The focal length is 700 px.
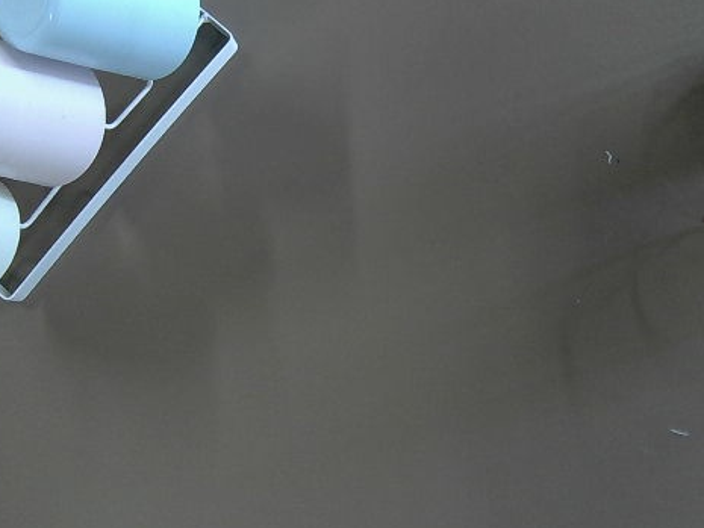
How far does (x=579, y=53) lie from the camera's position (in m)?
0.444

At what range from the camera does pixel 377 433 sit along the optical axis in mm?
425

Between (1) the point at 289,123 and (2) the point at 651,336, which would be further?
(1) the point at 289,123

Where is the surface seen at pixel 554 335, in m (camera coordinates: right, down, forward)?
(0.120, 0.042, 0.423)

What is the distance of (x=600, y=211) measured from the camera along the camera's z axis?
430mm

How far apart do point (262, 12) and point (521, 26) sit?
0.169 meters

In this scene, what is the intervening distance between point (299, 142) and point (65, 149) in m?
0.150

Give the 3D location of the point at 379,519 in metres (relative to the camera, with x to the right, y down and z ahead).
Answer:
(0.016, 0.152, 0.419)

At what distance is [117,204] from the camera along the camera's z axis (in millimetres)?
461

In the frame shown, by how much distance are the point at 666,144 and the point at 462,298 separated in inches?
6.02

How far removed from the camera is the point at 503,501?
413 millimetres

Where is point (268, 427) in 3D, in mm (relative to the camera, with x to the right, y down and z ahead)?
(-51, 101, 432)

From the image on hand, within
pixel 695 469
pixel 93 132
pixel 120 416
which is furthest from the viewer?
pixel 120 416

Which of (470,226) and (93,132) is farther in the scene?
(470,226)

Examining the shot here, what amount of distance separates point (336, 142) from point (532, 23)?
14.4 centimetres

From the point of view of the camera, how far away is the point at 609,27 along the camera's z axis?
444 millimetres

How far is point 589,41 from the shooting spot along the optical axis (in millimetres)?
444

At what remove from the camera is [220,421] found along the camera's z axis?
0.436 m

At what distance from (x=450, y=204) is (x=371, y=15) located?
13.6cm

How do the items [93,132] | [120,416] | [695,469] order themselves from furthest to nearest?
1. [120,416]
2. [695,469]
3. [93,132]

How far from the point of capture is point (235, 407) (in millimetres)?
436

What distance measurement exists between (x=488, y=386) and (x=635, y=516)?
107 millimetres

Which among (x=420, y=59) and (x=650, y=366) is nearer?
(x=650, y=366)
